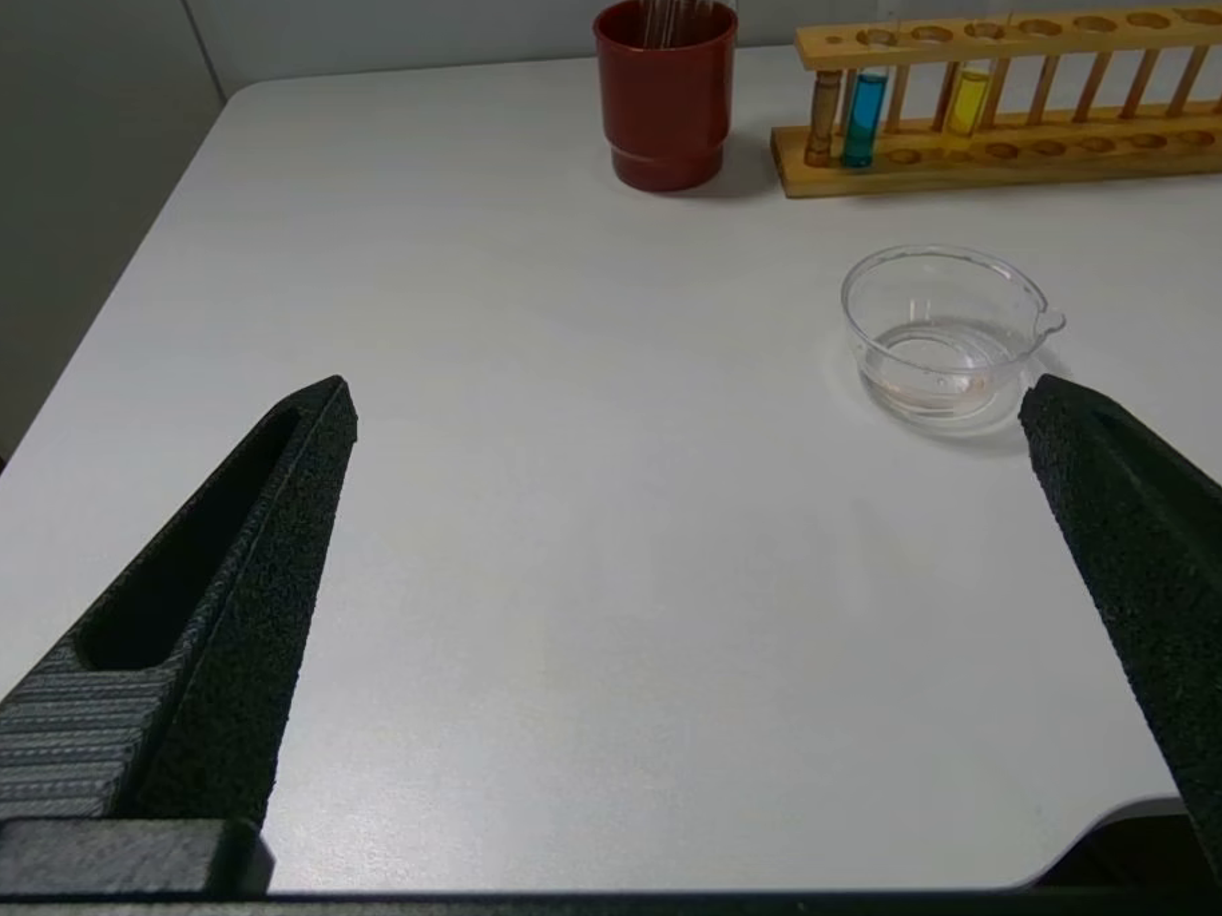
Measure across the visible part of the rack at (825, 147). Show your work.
Physical size ≈ 9.0 cm
Opposite edges: (1126, 11), (1136, 175)
Size in the image = √((1136 - 1126)² + (175 - 11)²) = 164 px
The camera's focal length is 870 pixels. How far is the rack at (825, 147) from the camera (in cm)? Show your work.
Depth = focal length · physical size / size in the image = 870 · 9.0 / 164 = 47.7 cm
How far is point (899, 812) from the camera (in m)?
0.27
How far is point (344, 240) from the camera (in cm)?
49.4
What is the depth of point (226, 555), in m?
0.09
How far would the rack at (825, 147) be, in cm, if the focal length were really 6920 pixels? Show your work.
Depth = focal length · physical size / size in the image = 6920 · 9.0 / 164 = 379.8 cm
